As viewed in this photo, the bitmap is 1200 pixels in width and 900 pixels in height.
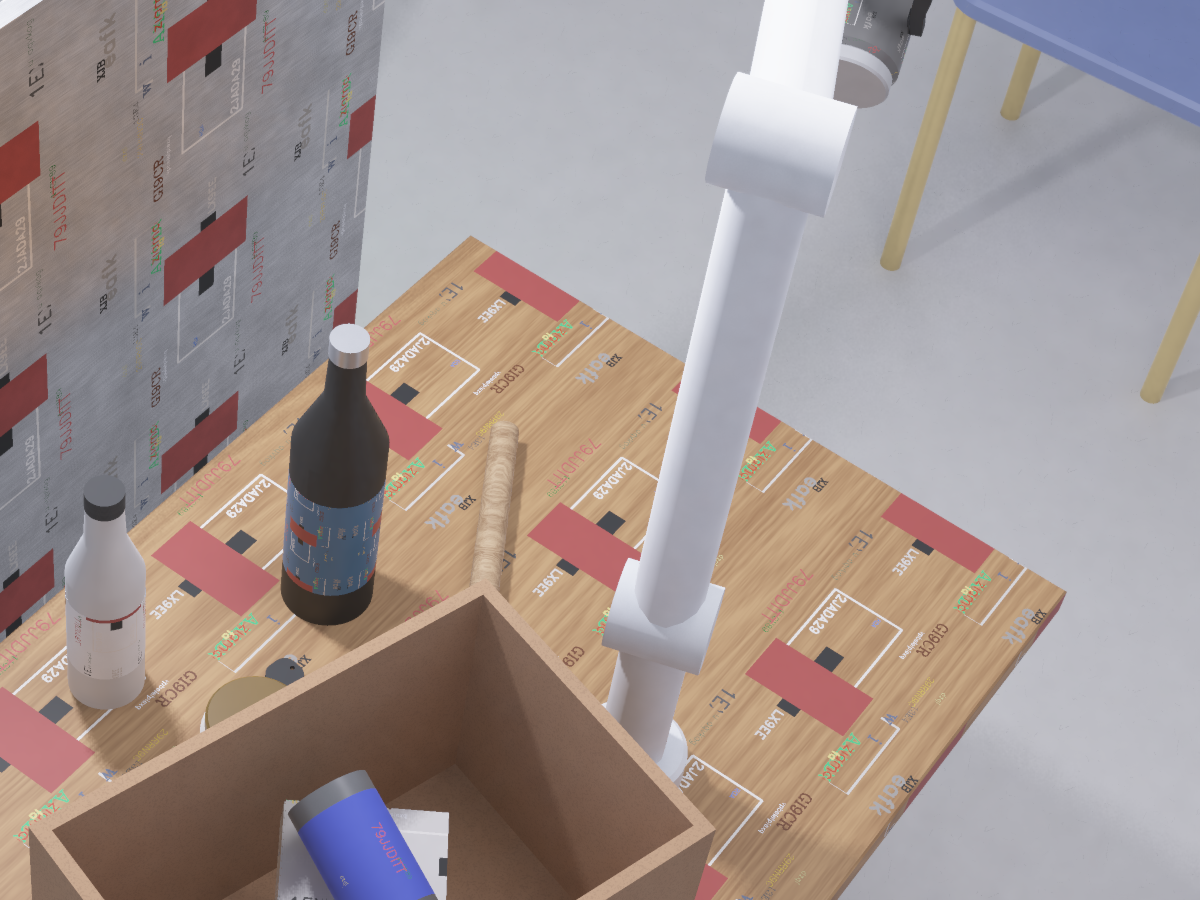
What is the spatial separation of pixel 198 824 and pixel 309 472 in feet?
0.974

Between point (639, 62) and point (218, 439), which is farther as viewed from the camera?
point (639, 62)

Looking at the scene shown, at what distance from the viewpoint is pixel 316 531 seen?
2.045 m

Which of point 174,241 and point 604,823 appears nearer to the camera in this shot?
point 604,823

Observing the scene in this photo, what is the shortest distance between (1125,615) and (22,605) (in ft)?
4.468

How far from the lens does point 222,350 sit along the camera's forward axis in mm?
2440

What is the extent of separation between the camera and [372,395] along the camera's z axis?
2304 millimetres

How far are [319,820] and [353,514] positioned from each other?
1.046ft

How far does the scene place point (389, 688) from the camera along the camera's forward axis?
189.8 cm

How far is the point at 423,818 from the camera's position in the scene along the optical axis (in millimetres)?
1873

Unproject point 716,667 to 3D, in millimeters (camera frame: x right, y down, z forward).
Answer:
(96, 179, 2158)

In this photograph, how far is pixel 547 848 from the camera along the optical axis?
1988 mm

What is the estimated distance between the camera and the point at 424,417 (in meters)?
2.296

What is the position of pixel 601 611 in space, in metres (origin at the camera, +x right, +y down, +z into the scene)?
(0.001, 0.135, 2.180)

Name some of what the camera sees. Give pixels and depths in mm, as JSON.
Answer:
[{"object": "bottle", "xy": [105, 603], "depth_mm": 1949}]

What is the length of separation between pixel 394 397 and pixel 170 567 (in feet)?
0.895

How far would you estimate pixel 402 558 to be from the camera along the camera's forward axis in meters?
2.189

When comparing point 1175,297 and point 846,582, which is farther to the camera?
point 1175,297
